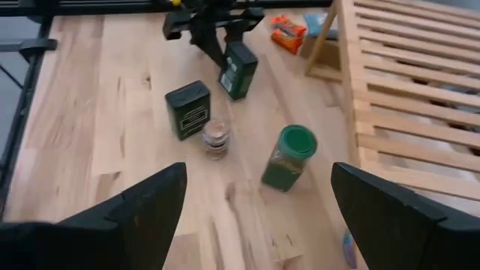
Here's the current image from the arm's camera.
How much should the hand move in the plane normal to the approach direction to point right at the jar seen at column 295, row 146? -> The gripper should go 5.4cm to the right and 5.4cm down.
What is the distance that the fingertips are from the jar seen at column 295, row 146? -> Estimated at 17.6cm.
